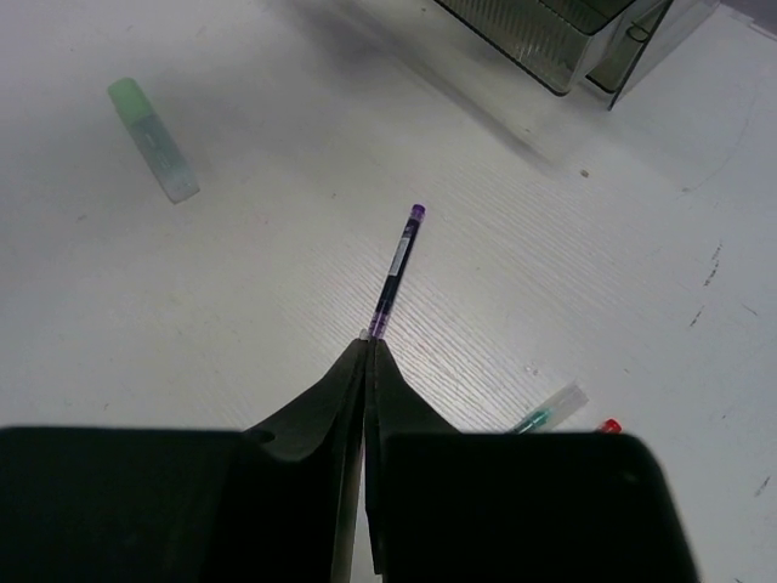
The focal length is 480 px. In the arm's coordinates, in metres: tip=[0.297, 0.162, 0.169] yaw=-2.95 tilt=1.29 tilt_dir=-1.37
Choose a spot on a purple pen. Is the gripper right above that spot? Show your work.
Purple pen: at (390, 292)
Where the gripper would land: (383, 424)
Gap right in the image ≈ 0.003 m
Gap up in the image ≈ 0.086 m
Image right, in the arm's axes = (cos(yaw), sin(yaw)) = (cos(-2.95), sin(-2.95)) = (-0.982, -0.190)
Image up, in the arm's axes = (-sin(yaw), cos(yaw)) = (0.190, -0.982)
Move = gap right × image right + gap up × image up = 0.003 × (-0.982, -0.190) + 0.086 × (0.190, -0.982) = (0.013, -0.085) m
New position = tip + move = (0.297, 0.162) + (0.013, -0.085) = (0.310, 0.077) m
Length of the move = √(0.013² + (-0.085)²) = 0.086 m
Lined up (within 0.02 m)? 0.086 ≥ 0.02, so no
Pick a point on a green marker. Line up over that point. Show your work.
Green marker: at (163, 157)
Where the gripper would land: (383, 424)
Gap right in the image ≈ -0.173 m
Gap up in the image ≈ 0.200 m
Image right, in the arm's axes = (cos(yaw), sin(yaw)) = (cos(-2.95), sin(-2.95)) = (-0.982, -0.190)
Image up, in the arm's axes = (-sin(yaw), cos(yaw)) = (0.190, -0.982)
Move = gap right × image right + gap up × image up = -0.173 × (-0.982, -0.190) + 0.200 × (0.190, -0.982) = (0.208, -0.164) m
New position = tip + move = (0.297, 0.162) + (0.208, -0.164) = (0.505, -0.002) m
Length of the move = √(0.208² + (-0.164)²) = 0.265 m
Lined up before the move (within 0.02 m)? 0.265 ≥ 0.02, so no
